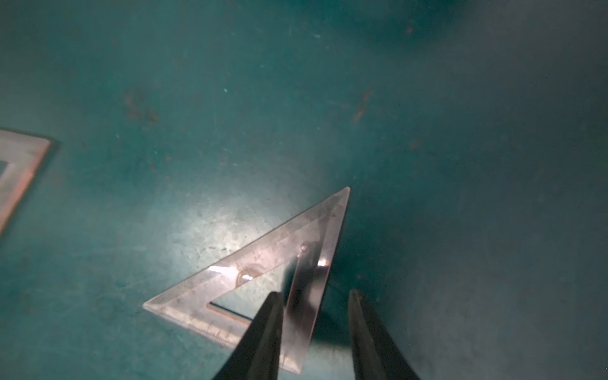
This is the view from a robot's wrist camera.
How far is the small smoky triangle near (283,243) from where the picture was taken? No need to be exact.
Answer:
around 11 centimeters
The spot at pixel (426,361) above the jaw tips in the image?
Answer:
no
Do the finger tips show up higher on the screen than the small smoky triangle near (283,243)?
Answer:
no
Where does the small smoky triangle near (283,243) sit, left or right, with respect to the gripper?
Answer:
left
